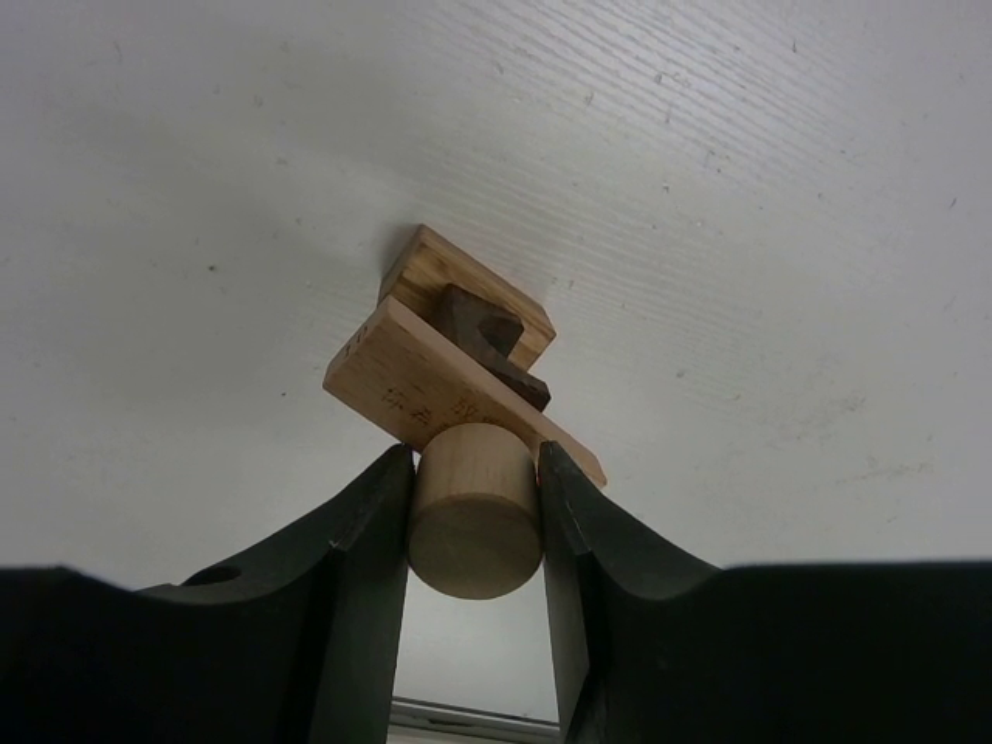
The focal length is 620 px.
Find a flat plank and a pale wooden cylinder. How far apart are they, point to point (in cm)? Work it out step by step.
Flat plank: at (406, 383), depth ≈ 14.3 cm
Pale wooden cylinder: at (473, 524), depth ≈ 12.4 cm
Offset across the image ≈ 3.3 cm
Depth offset = 14.3 − 12.4 = 1.9 cm
Straight-line distance = √(offset across the image² + depth offset²) = √(3.3² + 1.9²) = 3.8 cm
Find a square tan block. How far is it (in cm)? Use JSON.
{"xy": [442, 267], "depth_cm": 20.7}
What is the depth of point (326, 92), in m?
0.204
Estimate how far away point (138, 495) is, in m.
0.267
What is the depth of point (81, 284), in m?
0.223
